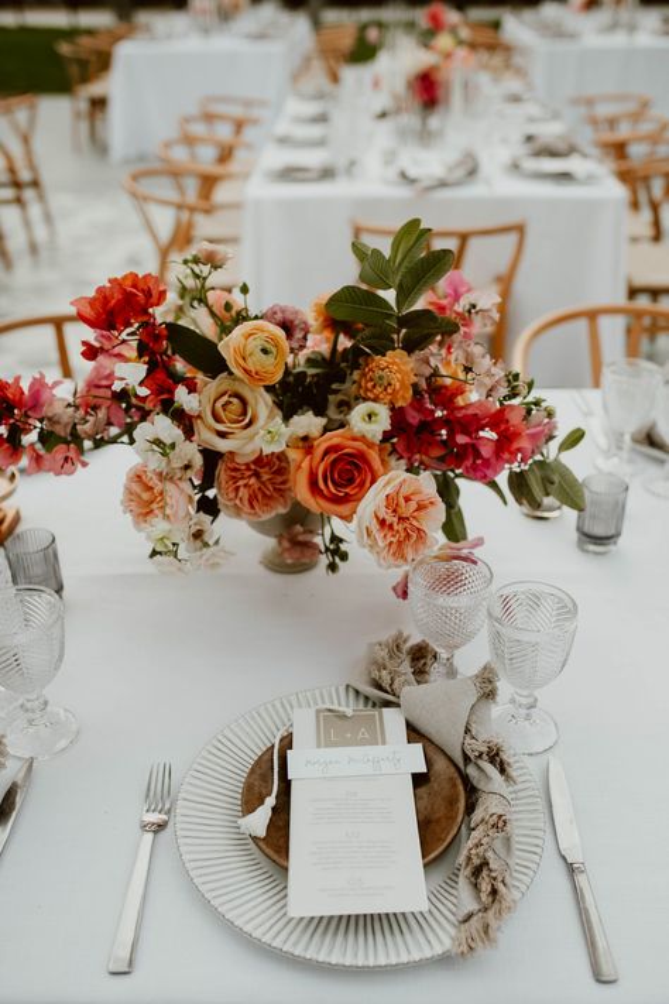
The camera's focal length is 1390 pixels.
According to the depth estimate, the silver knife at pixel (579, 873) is 110.7 cm from the camera.
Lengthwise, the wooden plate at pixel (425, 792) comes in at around 18.0 cm.
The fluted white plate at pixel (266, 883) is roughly 27.8 cm across.
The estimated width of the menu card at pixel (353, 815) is 10.0 cm.
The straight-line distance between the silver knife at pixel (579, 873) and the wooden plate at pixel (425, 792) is 13.8 cm.
